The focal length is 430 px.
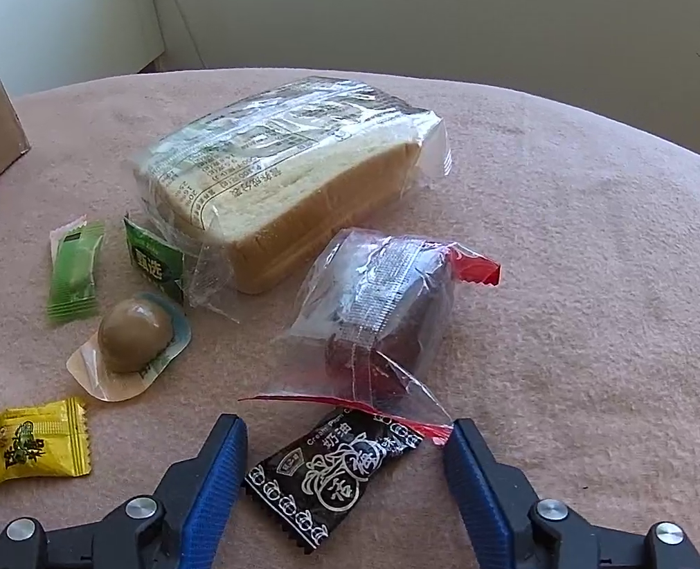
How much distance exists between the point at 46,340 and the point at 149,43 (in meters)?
0.700

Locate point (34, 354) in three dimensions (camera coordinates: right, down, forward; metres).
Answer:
(-0.128, 0.026, 0.137)

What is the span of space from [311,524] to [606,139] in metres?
0.252

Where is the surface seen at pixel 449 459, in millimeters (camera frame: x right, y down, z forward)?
(27, 46, 104)

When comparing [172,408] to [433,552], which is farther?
[172,408]

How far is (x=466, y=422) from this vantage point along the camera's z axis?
0.105m

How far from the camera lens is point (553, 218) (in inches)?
6.82

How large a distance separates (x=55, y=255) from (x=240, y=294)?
101mm

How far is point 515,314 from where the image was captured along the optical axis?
0.468ft

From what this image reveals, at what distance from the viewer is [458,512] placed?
0.102 meters

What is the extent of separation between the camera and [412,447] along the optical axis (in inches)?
4.48

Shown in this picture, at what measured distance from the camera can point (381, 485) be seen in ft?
0.358

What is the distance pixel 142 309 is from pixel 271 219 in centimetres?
5.4

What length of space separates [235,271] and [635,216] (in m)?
0.186

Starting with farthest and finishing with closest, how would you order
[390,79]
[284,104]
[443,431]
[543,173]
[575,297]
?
[390,79] → [543,173] → [284,104] → [575,297] → [443,431]

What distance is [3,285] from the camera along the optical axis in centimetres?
15.9

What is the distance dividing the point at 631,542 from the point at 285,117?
0.172 meters

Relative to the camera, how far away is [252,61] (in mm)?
632

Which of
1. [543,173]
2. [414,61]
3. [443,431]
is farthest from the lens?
[414,61]

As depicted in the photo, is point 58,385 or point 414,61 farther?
point 414,61

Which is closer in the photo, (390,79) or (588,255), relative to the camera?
(588,255)

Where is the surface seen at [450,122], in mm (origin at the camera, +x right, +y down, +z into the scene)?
(55, -90, 220)

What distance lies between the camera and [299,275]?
157 mm
